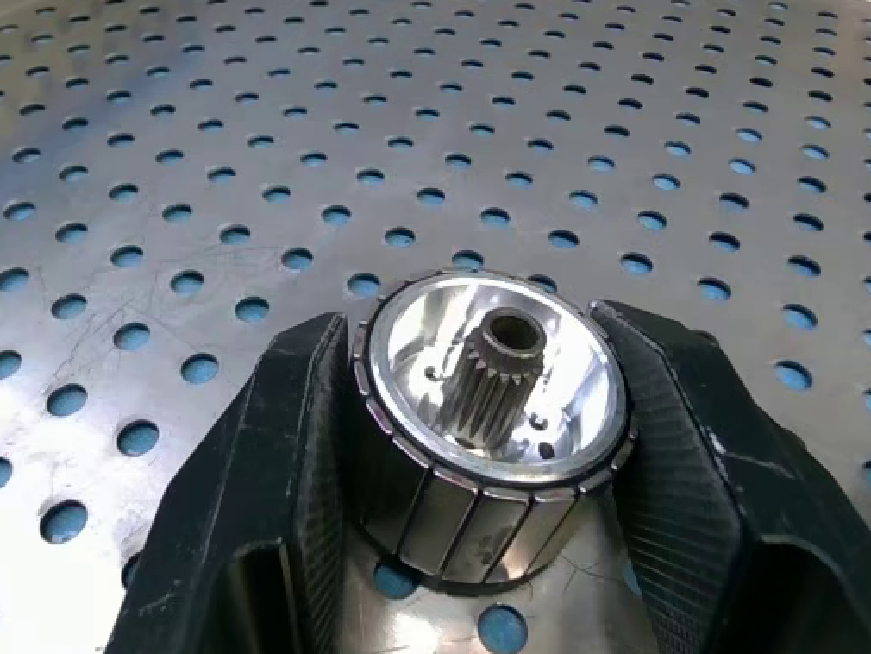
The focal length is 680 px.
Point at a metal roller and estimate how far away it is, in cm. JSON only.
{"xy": [490, 423], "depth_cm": 8.1}
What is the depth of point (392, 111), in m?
0.181
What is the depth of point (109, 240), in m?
0.140
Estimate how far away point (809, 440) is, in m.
0.110
